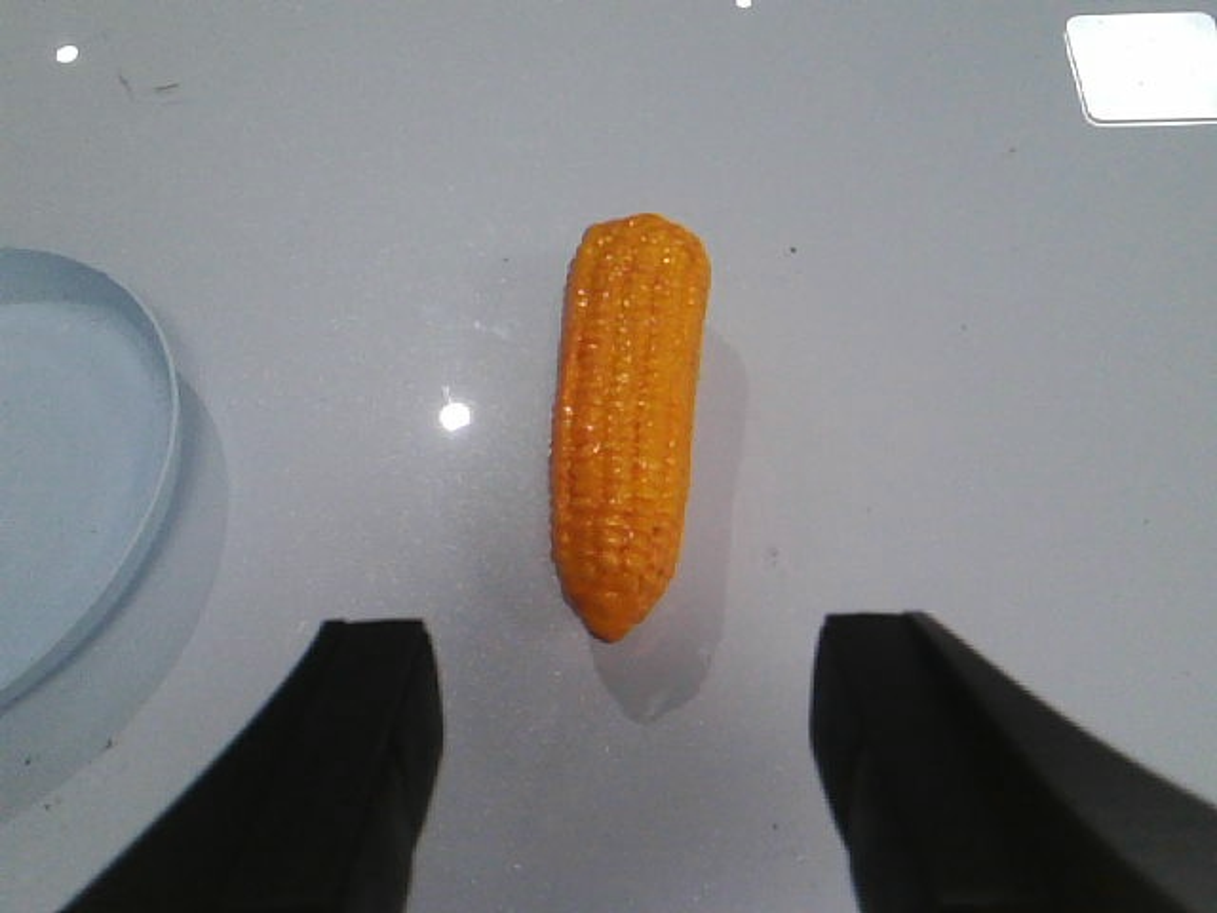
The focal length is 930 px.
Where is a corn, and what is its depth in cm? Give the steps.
Pixel: (630, 419)
Endpoints: (602, 642), (644, 214)
Size in pixels = sqrt((644 - 602)^2 + (642 - 214)^2) = 430 px
True size: about 13.4 cm
Depth = focal length * true size / size in pixels = 930 * 13.4 / 430 = 29.0 cm
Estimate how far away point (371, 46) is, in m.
0.414
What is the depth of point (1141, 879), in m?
0.065
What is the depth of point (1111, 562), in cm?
27.6
